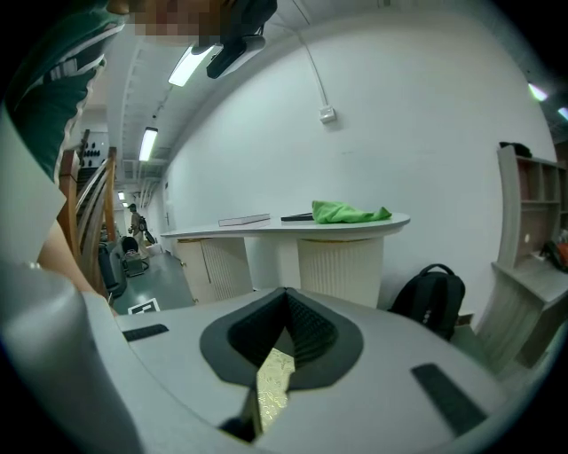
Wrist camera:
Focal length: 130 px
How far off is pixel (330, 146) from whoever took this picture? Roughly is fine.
Around 67 centimeters
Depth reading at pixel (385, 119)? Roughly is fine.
Around 48 centimeters
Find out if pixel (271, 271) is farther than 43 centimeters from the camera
Yes
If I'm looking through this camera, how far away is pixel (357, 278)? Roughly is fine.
Around 31 centimeters
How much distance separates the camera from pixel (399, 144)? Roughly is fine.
Around 48 centimeters
